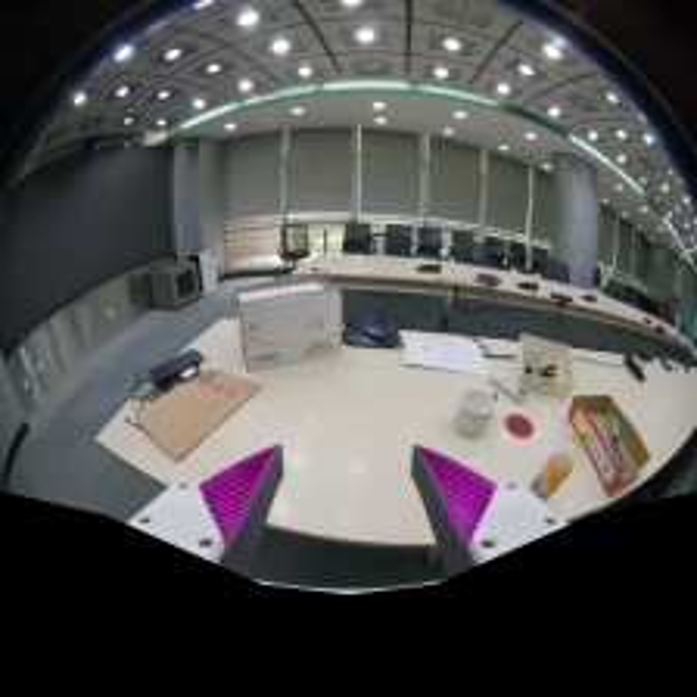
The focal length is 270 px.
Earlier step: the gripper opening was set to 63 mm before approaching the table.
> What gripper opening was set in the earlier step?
63 mm
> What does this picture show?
It shows a fisheye view of a meeting room, with a two-fingered gripper in front of a pale table holding a box, a mug, papers and other small items.
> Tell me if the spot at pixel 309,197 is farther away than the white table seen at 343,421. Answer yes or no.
Yes
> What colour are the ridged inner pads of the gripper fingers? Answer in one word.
Purple
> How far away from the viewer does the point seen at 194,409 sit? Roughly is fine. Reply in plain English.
The point seen at 194,409 appears at a camera distance of 0.6 metres.
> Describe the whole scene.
A gripper with two fingers reaches toward a pale table with a white box, a brown envelope-like item, papers, a mug, an orange bottle and some open containers on it. Behind it, a long curved table is lined with dark chairs in front of covered windows. Many round lights shine from the ceiling, and a large dark screen is on the left.
